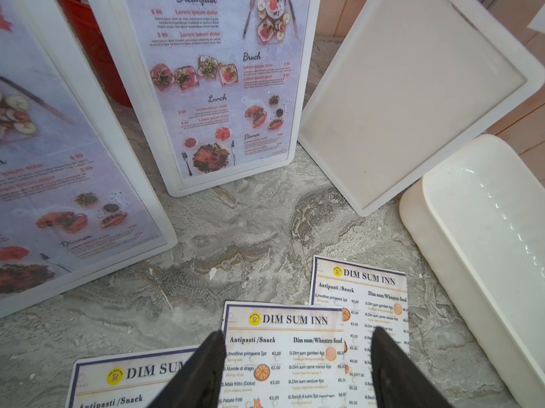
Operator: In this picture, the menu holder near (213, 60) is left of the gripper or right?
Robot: Left
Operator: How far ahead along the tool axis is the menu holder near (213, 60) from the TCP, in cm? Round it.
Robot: 16 centimeters
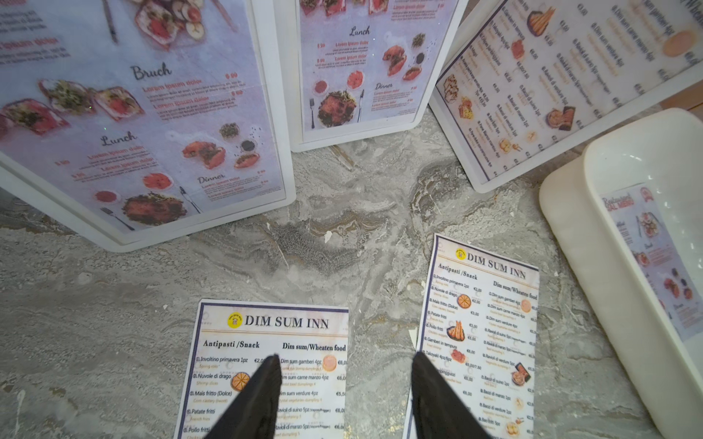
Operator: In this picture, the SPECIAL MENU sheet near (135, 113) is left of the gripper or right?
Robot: Left
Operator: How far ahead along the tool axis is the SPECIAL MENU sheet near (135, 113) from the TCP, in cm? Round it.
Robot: 8 centimeters
